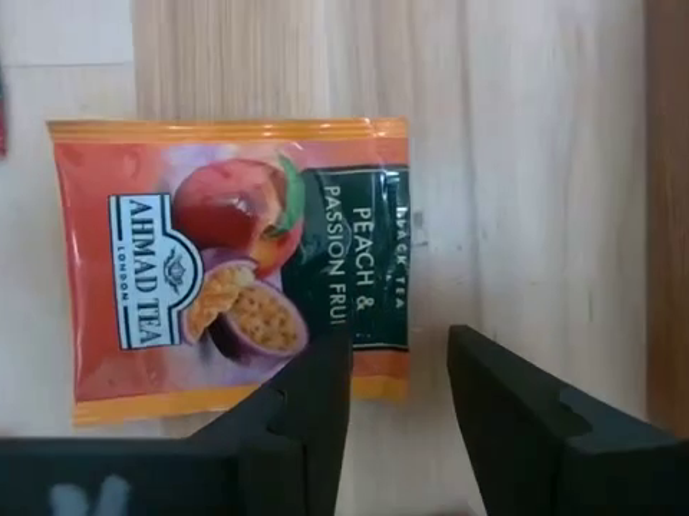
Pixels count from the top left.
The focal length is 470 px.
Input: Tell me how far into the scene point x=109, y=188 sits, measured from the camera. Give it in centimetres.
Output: Maybe 10.0 centimetres.
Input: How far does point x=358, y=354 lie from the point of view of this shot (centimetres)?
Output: Around 10.8 centimetres.
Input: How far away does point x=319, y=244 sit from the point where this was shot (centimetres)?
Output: Somewhere near 10.5 centimetres.
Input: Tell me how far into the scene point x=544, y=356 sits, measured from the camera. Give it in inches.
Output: Somewhere near 4.5 inches.
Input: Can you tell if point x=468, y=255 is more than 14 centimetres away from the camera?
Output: no
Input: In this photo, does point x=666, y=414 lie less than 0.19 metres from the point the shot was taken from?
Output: yes
